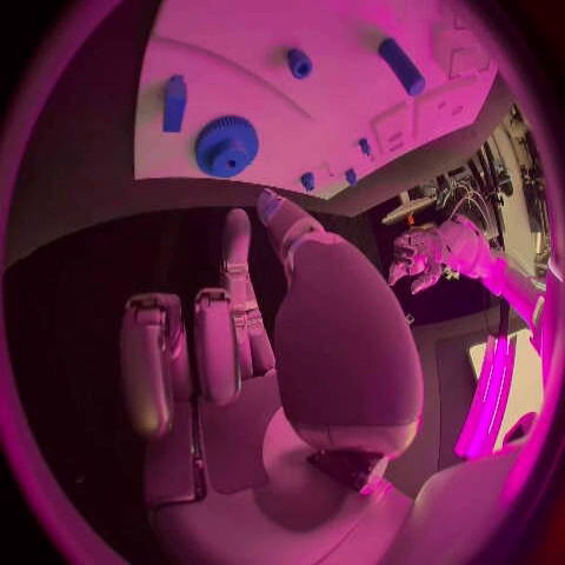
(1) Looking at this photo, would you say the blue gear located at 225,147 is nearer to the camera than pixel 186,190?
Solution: Yes.
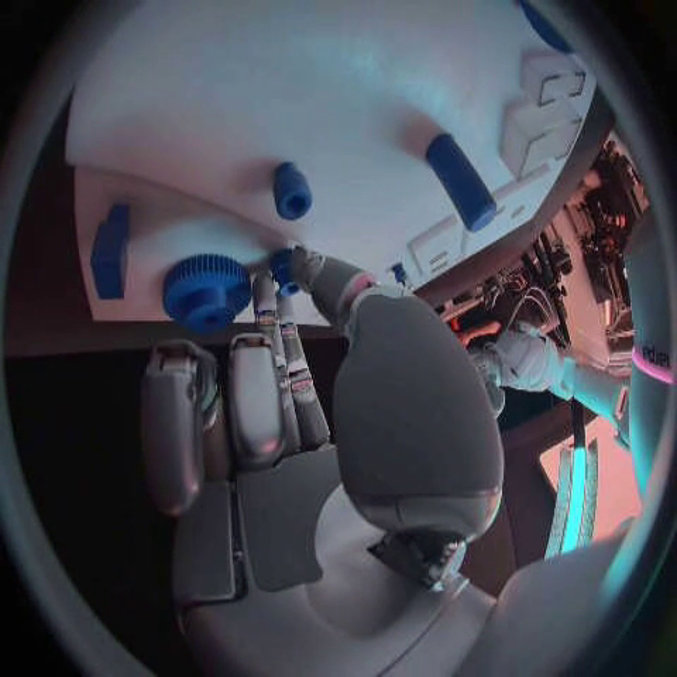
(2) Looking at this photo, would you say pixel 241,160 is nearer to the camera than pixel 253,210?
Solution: Yes.
